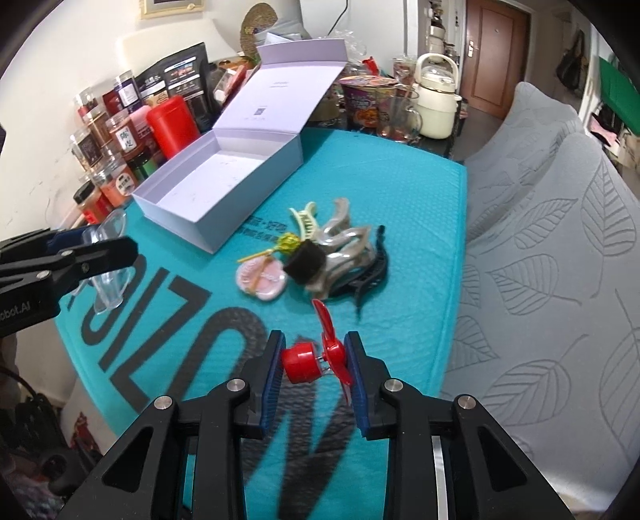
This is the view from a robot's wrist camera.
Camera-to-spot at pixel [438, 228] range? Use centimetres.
28.1cm.
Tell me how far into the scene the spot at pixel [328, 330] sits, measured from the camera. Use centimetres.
11.3cm.
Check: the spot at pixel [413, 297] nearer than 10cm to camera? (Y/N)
N.
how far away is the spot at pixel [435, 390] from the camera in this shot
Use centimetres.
18.3cm.
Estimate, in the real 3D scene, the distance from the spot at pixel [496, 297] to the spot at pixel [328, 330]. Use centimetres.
30.8cm.
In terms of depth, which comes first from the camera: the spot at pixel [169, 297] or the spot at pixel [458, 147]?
The spot at pixel [169, 297].
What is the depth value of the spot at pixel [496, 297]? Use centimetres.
28.5cm.
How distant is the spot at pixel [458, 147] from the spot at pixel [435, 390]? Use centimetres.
225.7cm.
